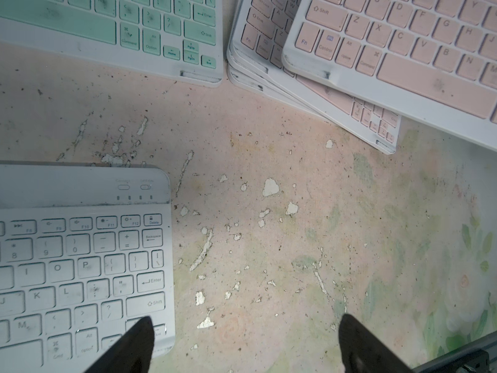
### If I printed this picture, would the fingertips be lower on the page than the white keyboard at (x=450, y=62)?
yes

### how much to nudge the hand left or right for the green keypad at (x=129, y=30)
9.8 cm left

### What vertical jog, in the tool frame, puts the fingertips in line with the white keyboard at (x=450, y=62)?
10.0 cm up

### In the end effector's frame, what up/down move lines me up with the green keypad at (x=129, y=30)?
12.3 cm up

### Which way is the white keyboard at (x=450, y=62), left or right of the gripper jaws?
right

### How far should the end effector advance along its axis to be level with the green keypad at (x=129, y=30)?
14.9 cm

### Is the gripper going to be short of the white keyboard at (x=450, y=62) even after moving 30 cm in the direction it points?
no

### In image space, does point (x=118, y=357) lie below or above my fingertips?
below

